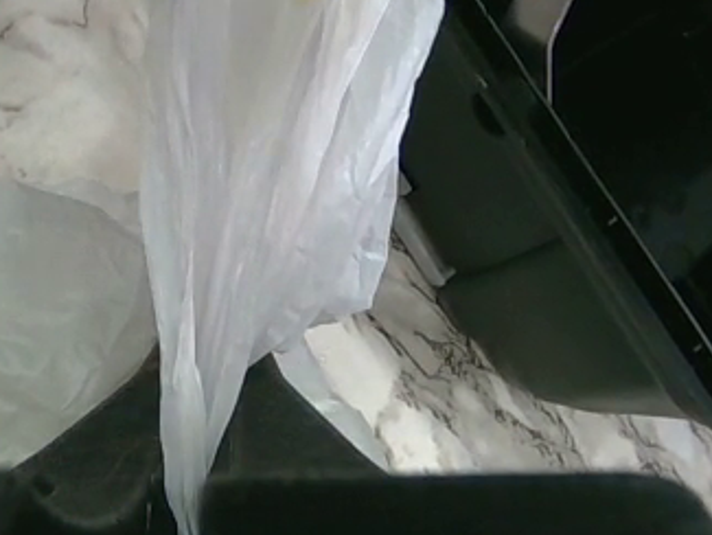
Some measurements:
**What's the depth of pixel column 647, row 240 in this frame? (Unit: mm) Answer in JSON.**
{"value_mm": 269}

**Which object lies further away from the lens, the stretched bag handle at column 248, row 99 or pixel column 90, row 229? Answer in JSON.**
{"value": "pixel column 90, row 229"}

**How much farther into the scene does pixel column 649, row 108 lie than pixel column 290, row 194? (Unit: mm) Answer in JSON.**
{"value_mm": 196}

